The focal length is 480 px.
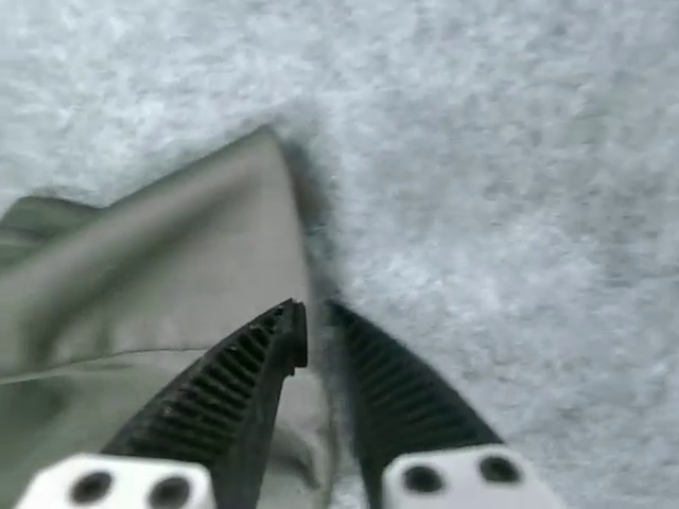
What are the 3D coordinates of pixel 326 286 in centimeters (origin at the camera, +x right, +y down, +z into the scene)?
(-0.2, 1.2, 15.0)

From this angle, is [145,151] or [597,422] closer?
[145,151]

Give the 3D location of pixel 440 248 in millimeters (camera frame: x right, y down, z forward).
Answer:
(32, 0, 142)

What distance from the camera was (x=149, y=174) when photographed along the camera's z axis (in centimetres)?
13.7

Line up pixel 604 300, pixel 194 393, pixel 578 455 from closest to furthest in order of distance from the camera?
pixel 194 393 → pixel 604 300 → pixel 578 455

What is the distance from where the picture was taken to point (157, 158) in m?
0.135

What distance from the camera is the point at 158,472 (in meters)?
0.075

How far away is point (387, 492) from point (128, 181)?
4.30 inches

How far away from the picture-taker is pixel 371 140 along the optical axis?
0.129 metres

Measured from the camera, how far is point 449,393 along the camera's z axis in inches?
3.80

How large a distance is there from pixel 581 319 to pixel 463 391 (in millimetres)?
45

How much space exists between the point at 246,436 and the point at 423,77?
0.093 m

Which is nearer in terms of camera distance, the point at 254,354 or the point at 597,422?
the point at 254,354

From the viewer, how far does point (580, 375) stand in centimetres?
16.1

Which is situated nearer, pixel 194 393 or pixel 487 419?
pixel 194 393

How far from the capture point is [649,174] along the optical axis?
12.9 cm

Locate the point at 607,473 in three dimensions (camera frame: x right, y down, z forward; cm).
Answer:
(10.3, 8.5, 18.1)

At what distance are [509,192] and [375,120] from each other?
42 millimetres

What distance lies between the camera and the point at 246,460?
9.1 centimetres

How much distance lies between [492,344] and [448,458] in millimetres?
86

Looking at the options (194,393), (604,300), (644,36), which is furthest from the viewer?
(604,300)

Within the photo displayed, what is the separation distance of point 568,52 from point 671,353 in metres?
0.104

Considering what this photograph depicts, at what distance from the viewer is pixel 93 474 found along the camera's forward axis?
7.4 centimetres
